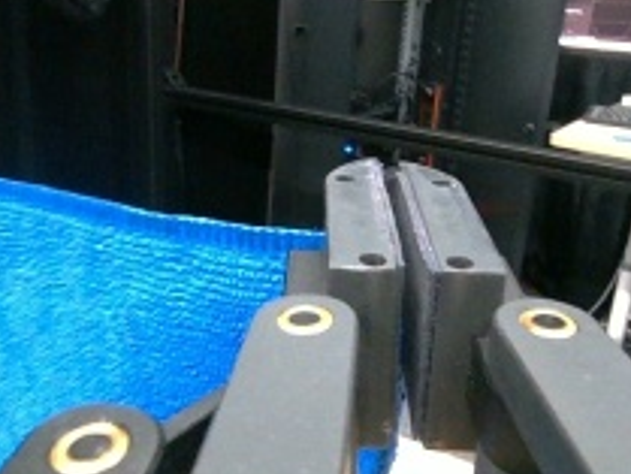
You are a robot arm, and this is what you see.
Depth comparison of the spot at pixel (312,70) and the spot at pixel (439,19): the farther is the spot at pixel (439,19).
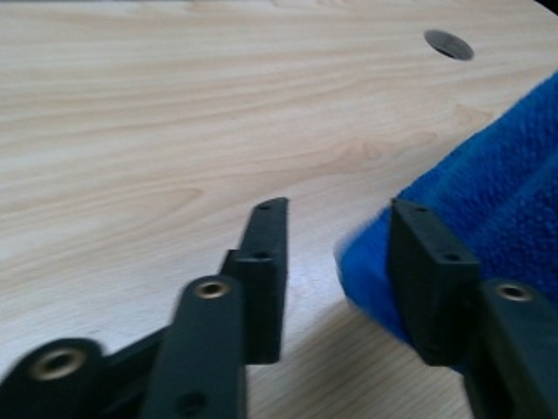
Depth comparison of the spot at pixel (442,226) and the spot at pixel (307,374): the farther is the spot at pixel (307,374).
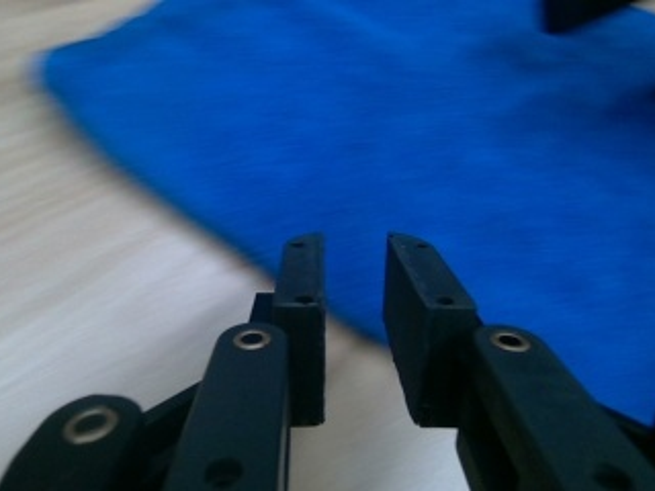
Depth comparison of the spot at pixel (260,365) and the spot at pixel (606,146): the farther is the spot at pixel (606,146).
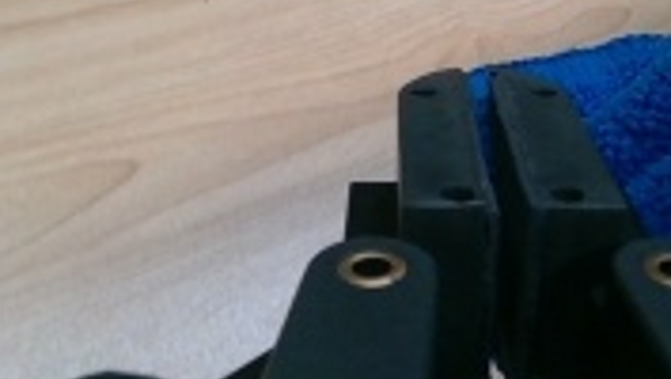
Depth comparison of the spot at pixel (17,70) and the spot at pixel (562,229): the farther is the spot at pixel (17,70).
